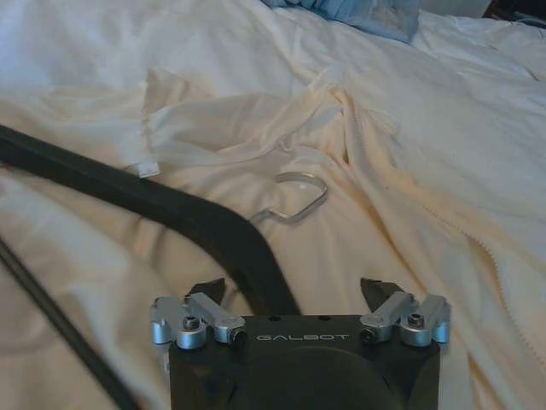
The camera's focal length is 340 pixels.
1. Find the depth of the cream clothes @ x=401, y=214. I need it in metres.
0.272 metres
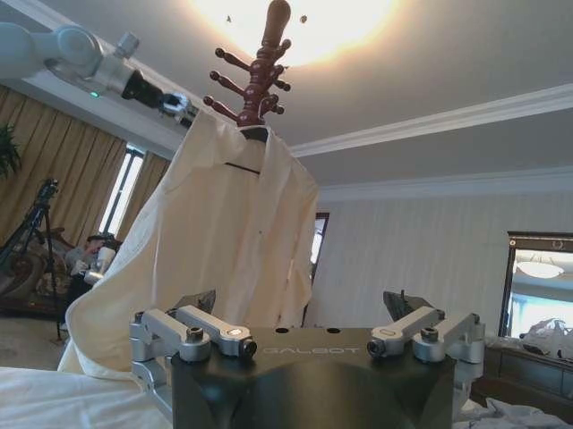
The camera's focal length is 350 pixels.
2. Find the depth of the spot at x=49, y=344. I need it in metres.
2.660 metres
